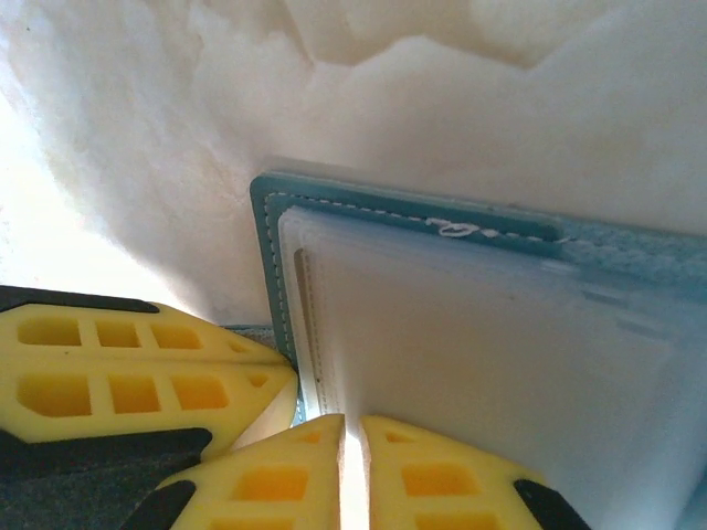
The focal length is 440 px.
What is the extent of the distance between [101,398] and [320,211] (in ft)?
0.160

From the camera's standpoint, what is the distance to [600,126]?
0.169 feet

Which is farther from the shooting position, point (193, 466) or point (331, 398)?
point (331, 398)

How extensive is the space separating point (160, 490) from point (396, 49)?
2.81 inches

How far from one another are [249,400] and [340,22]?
6.9 centimetres

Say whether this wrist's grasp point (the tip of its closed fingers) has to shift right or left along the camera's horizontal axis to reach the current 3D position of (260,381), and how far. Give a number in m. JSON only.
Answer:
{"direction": "left", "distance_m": 0.021}

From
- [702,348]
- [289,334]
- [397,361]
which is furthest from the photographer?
[289,334]

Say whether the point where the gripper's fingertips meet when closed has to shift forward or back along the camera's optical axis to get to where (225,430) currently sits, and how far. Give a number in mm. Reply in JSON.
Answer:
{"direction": "back", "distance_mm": 17}

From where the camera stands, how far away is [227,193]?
9.9 cm

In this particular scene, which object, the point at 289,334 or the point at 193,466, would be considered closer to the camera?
the point at 193,466

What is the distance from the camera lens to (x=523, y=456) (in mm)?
71

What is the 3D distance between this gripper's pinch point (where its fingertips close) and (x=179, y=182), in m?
0.073

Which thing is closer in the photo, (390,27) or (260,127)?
(390,27)

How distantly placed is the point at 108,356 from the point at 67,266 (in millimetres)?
127

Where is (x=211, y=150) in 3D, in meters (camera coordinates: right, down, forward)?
(-0.031, -0.026, 0.095)

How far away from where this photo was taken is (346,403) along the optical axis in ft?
0.309

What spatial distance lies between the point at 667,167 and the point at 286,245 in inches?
2.42

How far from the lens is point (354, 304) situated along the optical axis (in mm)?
80

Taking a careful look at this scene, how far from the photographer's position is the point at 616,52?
0.048 metres

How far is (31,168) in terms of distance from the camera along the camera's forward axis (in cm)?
15.7

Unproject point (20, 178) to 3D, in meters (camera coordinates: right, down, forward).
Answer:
(-0.130, -0.036, 0.168)

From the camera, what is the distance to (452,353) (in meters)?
0.071

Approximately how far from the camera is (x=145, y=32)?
0.090 metres

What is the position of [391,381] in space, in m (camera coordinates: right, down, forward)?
(0.007, 0.021, 0.083)

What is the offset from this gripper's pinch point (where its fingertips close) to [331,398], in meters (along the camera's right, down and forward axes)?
(-0.005, -0.007, 0.004)

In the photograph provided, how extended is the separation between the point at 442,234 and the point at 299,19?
4.1 cm

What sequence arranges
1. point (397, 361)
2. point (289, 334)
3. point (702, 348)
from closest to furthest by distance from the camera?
point (702, 348) → point (397, 361) → point (289, 334)
